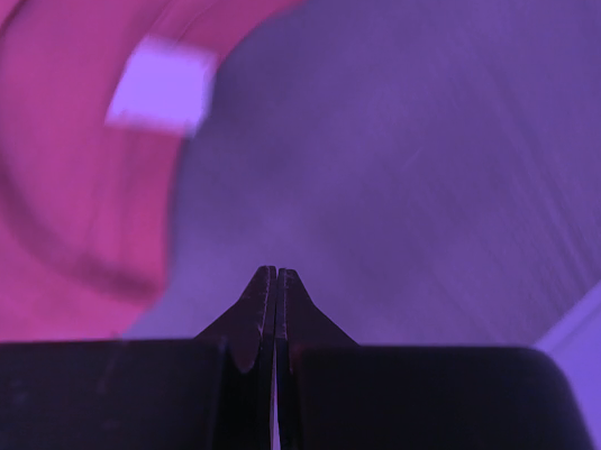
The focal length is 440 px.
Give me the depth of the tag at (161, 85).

174 millimeters

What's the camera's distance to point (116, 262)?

187 millimeters

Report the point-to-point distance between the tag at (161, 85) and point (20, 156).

60 millimeters

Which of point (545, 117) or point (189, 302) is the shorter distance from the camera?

Point (189, 302)

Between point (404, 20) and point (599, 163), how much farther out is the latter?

70 millimeters

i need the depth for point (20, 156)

164 millimeters

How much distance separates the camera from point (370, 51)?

201 millimeters

